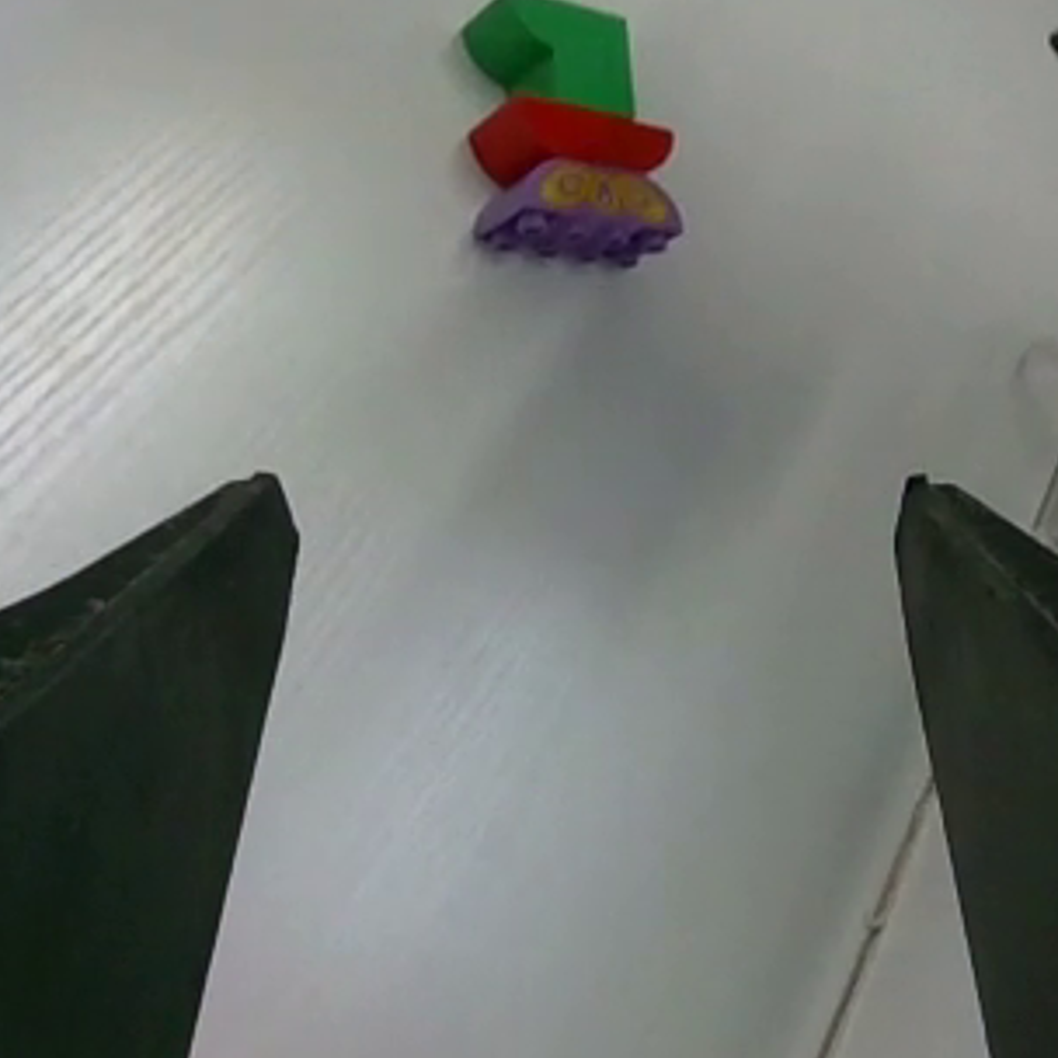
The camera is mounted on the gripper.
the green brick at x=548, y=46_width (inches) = 1.3
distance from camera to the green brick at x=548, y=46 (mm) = 446
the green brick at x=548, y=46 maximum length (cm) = 5.6
